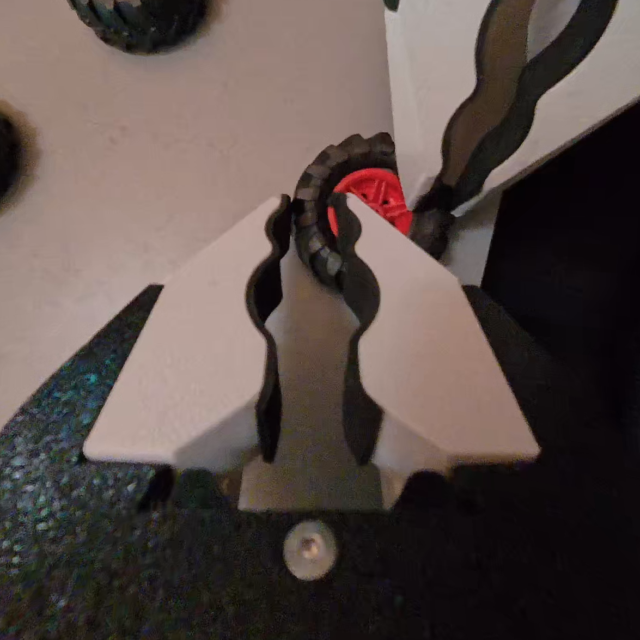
The spot at pixel <587, 317> closer than the spot at pixel <431, 570>?
[1] Yes
[2] No
Answer: [2]
Is the spot at pixel <111, 306> at less than 4 inches from the camera?
[1] Yes
[2] No
Answer: [2]
Would you say the spot at pixel <263, 171> lies more than 3 inches from where the camera is?
[1] Yes
[2] No
Answer: [1]
Guess how far the spot at pixel <174, 383> is from the lens.
[1] 5.9 inches
[2] 3.0 inches
[3] 11.7 inches
[4] 1.5 inches
Answer: [2]
Checking: how far is the spot at pixel <174, 383> from the spot at pixel <394, 464>?
[1] 1.5 inches
[2] 2.7 inches
Answer: [1]
depth check: the spot at pixel <394, 464> vs the spot at pixel <165, 193>, which is farther
[1] the spot at pixel <165, 193>
[2] the spot at pixel <394, 464>
Answer: [1]
